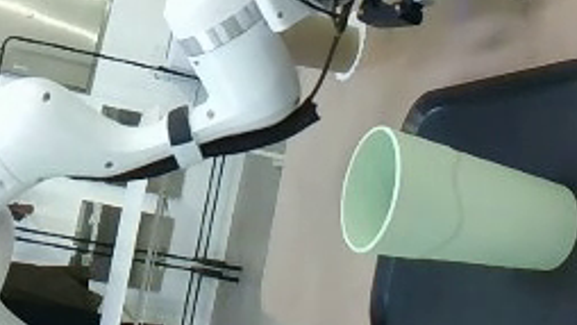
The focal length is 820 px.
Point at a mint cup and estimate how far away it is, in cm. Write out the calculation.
Position in the image: (421, 201)
Opposite edges: (455, 261), (466, 154)
Span in pixels = sqrt((466 - 455)**2 + (261 - 154)**2) = 108 px
Actual span ~ 7.3 cm
Depth = focal length * actual span / span in pixels = 820 * 7.3 / 108 = 55.4 cm
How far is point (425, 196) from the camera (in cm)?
51.0
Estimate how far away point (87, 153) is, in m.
0.807
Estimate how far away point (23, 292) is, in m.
3.816
